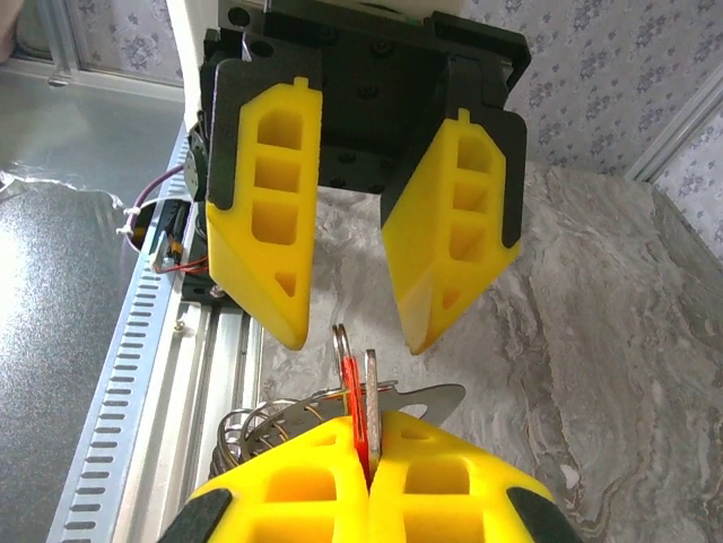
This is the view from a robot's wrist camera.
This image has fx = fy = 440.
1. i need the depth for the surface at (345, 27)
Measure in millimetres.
About 119 mm from the camera.
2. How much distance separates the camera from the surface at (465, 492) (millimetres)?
Looks like 69 mm.
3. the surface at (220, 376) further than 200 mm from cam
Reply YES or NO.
YES
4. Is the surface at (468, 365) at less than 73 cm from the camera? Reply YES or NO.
YES
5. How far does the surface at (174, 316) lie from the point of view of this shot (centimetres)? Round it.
42 cm, roughly.
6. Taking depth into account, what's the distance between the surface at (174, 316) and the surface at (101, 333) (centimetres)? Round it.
Roughly 6 cm.
